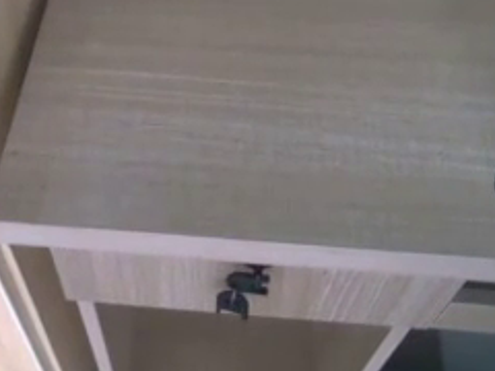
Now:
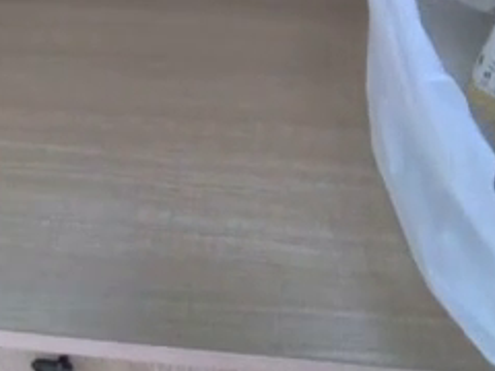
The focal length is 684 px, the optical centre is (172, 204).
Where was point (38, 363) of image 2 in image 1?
[234, 276]
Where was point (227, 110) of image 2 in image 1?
[388, 50]
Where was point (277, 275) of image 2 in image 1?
[461, 190]
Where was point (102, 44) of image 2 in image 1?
out of view
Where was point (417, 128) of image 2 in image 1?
out of view
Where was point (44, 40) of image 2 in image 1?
out of view
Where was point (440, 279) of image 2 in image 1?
out of view
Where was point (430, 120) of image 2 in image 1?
out of view
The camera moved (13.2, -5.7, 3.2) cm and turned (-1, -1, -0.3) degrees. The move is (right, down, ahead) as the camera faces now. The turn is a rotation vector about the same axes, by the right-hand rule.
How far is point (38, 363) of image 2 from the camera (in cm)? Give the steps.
Match in image 1: (234, 276)
Lens distortion: small
Without the rotation = (234, 276) rotated by (1, 1, 0.3) degrees = (246, 264)
Shift in x = 246 - 38 = 208 px
Pixels from centre = 246 - 172 = 74 px
Depth = (focal length * move right - pixels from centre * move ahead) / shift = (684 * 13.2 - 74 * 3.2) / 208 = (9028.8 - 236.8) / 208 = 8792 / 208 = 42.3 cm
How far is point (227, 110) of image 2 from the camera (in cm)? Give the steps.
Match in image 1: (388, 50)
Lens distortion: small
Without the rotation = (388, 50) rotated by (1, 1, 0.3) degrees = (403, 38)
Shift in x = 403 - 227 = 176 px
Pixels from centre = 403 - 172 = 231 px
Depth = (focal length * move right - pixels from centre * move ahead) / shift = (684 * 13.2 - 231 * 3.2) / 176 = (9028.8 - 739.2) / 176 = 8289.6 / 176 = 47.1 cm
